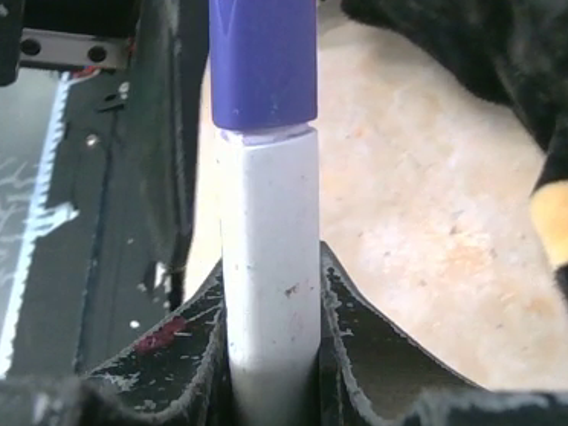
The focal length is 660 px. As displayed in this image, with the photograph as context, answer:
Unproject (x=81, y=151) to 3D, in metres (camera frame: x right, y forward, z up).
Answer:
(-0.160, 0.526, 0.049)

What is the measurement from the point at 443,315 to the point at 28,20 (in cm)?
25.7

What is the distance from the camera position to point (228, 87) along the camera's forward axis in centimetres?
7.2

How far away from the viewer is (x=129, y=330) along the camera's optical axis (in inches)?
16.87

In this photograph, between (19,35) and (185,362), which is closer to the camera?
(185,362)

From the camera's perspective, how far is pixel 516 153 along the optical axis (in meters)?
0.390

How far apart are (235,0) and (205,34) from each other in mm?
93

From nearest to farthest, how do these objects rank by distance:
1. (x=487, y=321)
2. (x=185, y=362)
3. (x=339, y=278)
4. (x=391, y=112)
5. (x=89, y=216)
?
(x=185, y=362) → (x=339, y=278) → (x=487, y=321) → (x=391, y=112) → (x=89, y=216)

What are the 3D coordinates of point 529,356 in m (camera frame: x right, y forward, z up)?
(0.123, 0.332, -0.072)

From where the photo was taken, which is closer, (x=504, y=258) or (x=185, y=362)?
(x=185, y=362)

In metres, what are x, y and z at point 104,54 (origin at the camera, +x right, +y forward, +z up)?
(-0.057, 0.207, 0.050)

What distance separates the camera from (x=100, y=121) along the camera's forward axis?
53.6cm

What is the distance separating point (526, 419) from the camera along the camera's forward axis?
3.4 cm

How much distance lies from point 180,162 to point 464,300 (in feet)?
0.808

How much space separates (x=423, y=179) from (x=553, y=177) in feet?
0.308

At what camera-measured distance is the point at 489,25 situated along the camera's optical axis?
34.1cm

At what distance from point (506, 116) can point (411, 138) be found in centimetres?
6.0

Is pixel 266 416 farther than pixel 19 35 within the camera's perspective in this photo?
No

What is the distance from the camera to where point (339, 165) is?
1.422ft

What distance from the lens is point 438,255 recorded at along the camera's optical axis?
14.83 inches

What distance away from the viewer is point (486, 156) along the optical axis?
39.6 centimetres

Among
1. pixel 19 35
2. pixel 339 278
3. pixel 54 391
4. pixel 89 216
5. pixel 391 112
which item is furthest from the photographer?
pixel 89 216

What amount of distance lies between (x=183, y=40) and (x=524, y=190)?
0.276m
